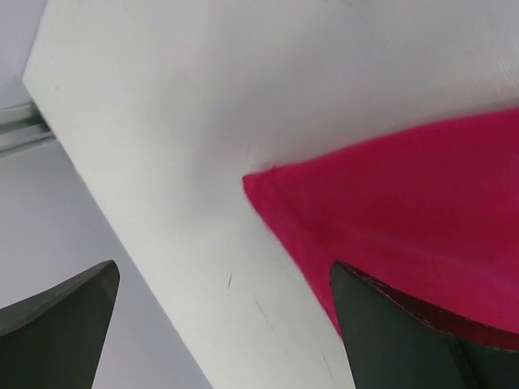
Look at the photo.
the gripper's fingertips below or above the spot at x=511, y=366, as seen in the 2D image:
Above
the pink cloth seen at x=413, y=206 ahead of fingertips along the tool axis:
9mm
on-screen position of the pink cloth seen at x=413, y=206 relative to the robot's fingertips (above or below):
Above
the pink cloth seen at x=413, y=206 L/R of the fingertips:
Right
